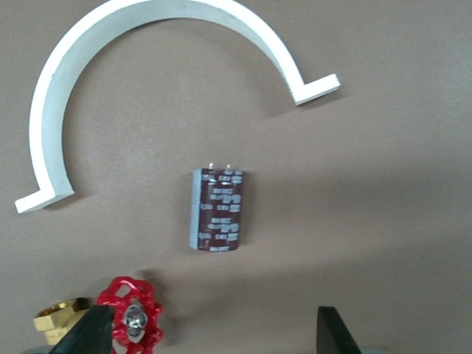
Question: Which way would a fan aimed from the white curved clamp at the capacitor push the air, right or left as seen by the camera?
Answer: right

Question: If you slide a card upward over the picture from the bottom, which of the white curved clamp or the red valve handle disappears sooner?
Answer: the red valve handle

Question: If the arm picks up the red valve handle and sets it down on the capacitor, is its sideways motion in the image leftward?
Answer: no

